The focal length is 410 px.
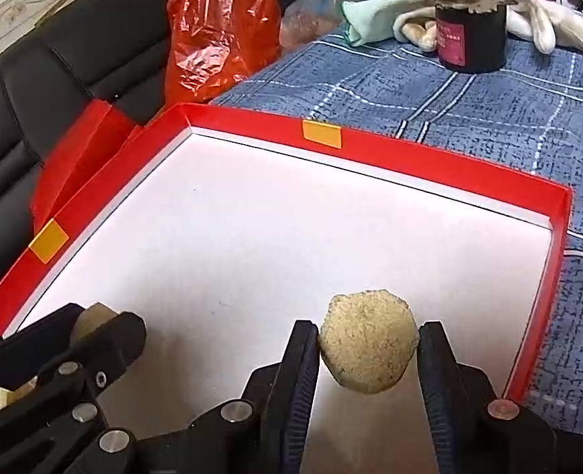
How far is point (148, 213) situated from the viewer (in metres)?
0.251

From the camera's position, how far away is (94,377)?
0.390 feet

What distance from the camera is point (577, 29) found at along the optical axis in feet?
0.762

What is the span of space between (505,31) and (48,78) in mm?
1011

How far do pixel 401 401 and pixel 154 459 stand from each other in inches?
3.81

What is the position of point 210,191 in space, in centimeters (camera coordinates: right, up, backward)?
(-5.0, 2.7, -24.8)

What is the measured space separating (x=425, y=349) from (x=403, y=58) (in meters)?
0.277

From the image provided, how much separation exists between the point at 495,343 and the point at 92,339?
0.483ft

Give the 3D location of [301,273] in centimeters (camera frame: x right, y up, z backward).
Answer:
(0.4, -1.7, -18.9)

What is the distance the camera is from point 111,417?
16.5cm

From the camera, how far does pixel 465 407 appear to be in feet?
0.237

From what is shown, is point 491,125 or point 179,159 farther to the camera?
point 179,159

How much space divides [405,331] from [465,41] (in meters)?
0.245

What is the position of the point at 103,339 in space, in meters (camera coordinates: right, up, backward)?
(-0.066, -0.035, -0.130)

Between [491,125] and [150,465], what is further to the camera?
[491,125]

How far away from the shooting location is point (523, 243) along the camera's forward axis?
0.164 m

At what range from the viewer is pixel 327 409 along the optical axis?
0.144 meters

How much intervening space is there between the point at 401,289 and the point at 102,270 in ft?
0.561

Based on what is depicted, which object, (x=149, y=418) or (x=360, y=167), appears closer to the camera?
(x=149, y=418)

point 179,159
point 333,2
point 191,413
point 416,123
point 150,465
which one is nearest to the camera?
point 150,465

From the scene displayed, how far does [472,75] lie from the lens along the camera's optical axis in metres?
0.273

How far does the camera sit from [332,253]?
0.191m

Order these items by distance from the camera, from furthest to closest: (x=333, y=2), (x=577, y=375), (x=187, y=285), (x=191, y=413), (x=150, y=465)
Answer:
(x=333, y=2) → (x=187, y=285) → (x=191, y=413) → (x=577, y=375) → (x=150, y=465)
